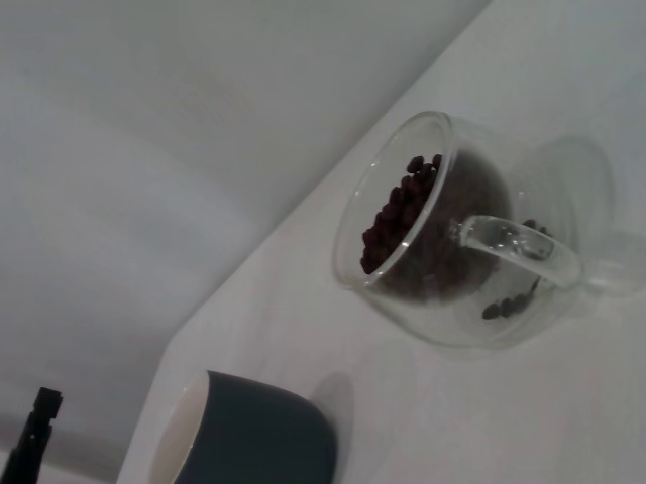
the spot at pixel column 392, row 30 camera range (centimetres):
50.8
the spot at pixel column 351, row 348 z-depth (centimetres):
40.9
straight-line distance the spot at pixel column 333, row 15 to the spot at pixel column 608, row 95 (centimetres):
27.3
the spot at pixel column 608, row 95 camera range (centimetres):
29.3
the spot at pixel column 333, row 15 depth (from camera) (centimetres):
50.4
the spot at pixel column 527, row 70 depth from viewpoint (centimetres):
36.9
